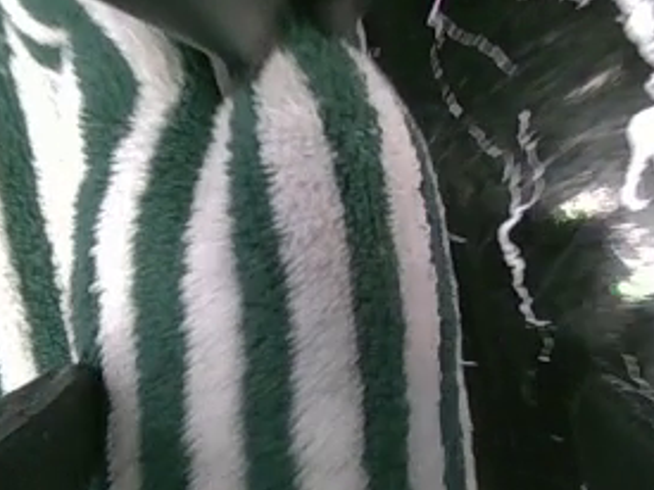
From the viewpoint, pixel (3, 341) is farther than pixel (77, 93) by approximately 3.5 cm.
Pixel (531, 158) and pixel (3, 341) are 11.4 cm apart.
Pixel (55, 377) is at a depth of 13.8 cm.
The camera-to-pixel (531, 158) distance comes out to 18.7 cm.
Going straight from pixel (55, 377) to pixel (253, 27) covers 6.0 cm.
